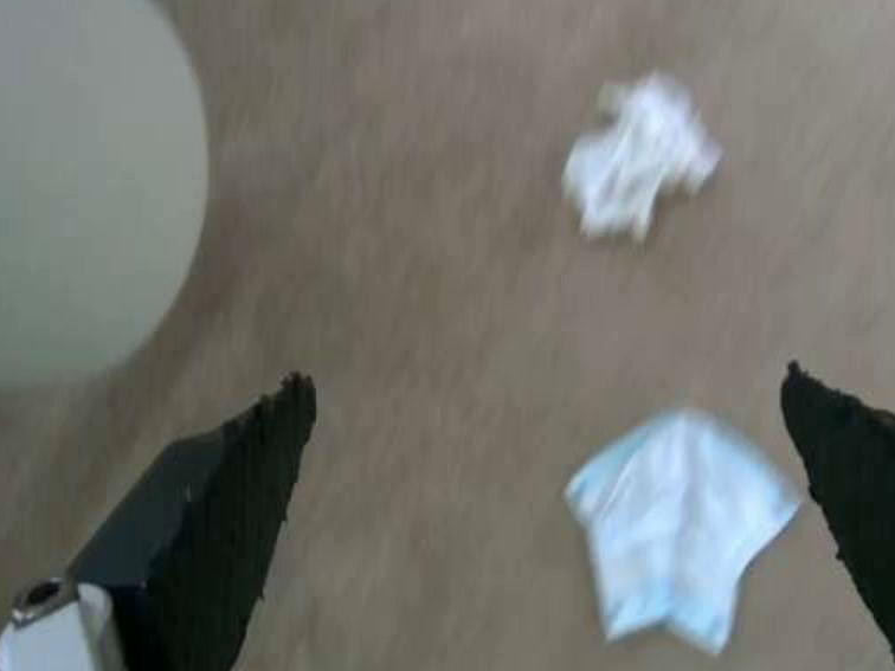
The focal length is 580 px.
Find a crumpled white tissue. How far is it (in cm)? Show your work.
Pixel: (642, 167)
Endpoints: (575, 207), (691, 103)
Size in pixels = sqrt((691 - 575)**2 + (207 - 103)**2) = 156 px
True size ~ 11.6 cm
Distance = focal length * true size / size in pixels = 580 * 11.6 / 156 = 43.1 cm
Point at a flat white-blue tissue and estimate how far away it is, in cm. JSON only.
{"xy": [682, 523], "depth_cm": 36.4}
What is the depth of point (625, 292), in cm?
42.9
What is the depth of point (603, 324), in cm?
42.6
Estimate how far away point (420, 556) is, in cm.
40.9
